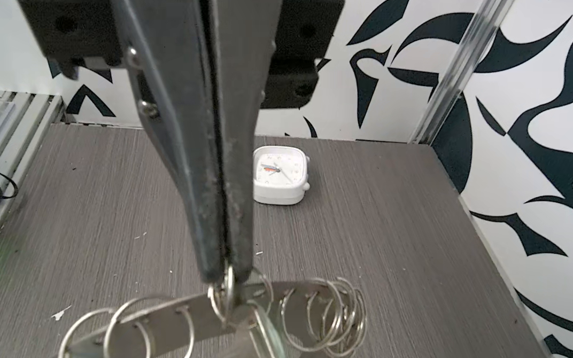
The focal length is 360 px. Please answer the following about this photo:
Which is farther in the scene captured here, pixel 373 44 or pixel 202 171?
pixel 373 44

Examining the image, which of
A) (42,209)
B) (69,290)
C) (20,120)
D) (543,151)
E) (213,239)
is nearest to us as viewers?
(213,239)

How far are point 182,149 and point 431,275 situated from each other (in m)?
0.53

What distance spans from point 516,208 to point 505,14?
30.9cm

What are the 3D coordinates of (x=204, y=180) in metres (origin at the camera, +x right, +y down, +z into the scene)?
(-0.019, 0.000, 0.082)

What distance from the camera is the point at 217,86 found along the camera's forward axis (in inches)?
3.41

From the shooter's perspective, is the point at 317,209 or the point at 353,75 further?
the point at 353,75

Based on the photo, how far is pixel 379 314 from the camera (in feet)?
1.54

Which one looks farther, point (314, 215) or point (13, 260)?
point (314, 215)

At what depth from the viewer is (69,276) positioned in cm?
42.9

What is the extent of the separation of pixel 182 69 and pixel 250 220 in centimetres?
3.7

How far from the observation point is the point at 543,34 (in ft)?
1.81

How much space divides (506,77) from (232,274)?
67.6cm

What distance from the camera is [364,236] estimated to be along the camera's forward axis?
555 mm

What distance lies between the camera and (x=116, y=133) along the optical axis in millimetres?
612

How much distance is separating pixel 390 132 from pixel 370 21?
0.814ft

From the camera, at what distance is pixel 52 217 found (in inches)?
18.88

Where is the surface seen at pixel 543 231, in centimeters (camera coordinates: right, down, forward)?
(37.8, 7.3, 53.1)

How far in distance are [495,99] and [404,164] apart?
182 millimetres

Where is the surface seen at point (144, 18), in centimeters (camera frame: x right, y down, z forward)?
(-3.3, -3.4, 8.3)

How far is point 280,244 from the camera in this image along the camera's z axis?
515 millimetres

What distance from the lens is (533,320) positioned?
0.53 metres

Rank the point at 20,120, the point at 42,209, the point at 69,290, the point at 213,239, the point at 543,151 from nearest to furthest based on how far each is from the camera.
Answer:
the point at 213,239, the point at 69,290, the point at 42,209, the point at 543,151, the point at 20,120
